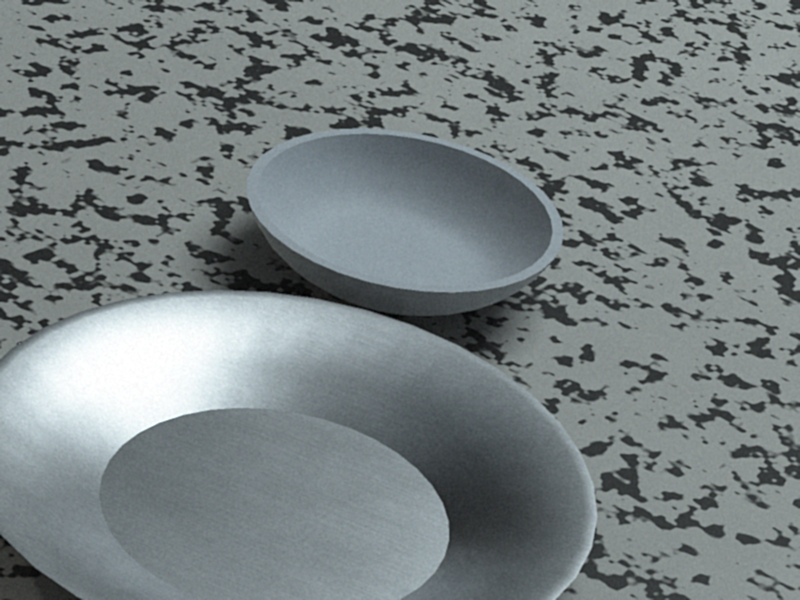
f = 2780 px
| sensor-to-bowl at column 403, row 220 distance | 772mm |
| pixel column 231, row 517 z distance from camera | 640mm |
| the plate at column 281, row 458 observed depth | 664mm |
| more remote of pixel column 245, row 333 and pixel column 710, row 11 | pixel column 710, row 11 |
